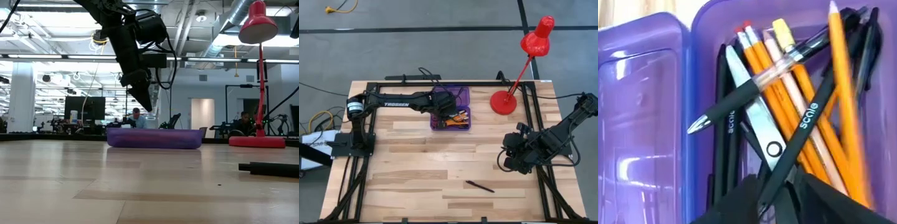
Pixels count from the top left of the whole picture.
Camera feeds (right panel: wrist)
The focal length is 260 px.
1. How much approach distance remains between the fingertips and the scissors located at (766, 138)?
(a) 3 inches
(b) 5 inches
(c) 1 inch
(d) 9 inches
a
